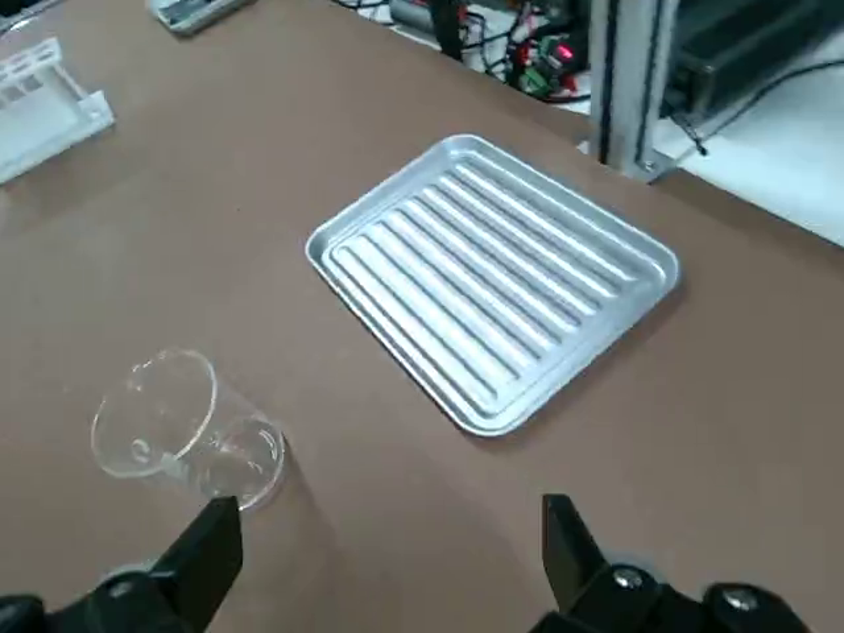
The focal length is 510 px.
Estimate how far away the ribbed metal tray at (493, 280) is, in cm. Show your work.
Physical size ≈ 20.0 cm
Edges: (392, 352), (569, 190)
Size in the image = sqrt((569 - 392)^2 + (352 - 190)^2) = 240 px
Distance = focal length * physical size / size in the image = 510 * 20.0 / 240 = 42.5 cm
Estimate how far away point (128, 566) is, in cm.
34.4
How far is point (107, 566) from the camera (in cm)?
34.8
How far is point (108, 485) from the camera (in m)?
0.38
